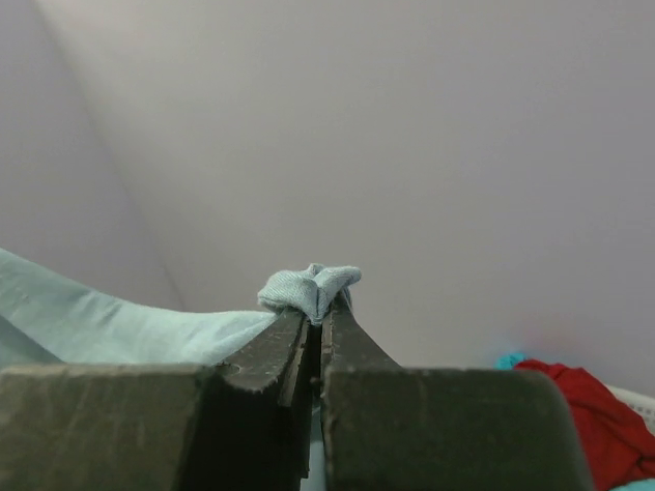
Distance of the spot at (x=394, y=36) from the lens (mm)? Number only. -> 522
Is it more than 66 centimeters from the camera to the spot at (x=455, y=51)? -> Nope
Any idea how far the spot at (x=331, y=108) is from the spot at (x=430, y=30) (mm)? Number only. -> 177
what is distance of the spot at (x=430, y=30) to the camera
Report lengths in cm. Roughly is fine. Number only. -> 50
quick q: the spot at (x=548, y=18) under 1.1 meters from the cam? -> Yep
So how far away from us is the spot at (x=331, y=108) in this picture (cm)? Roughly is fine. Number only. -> 61
